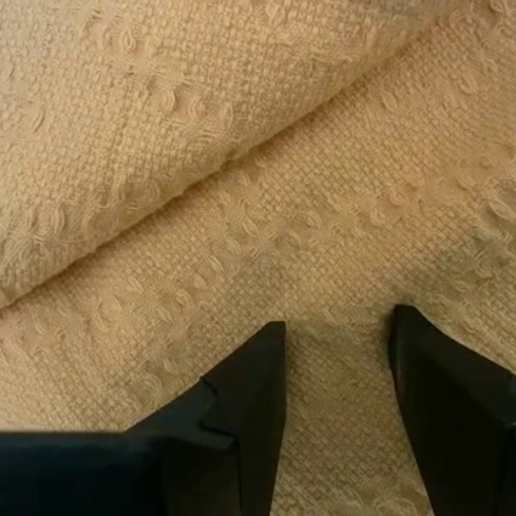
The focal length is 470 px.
The gripper tips — how far from the towel seen at (333, 344), in cm?

0.8 cm

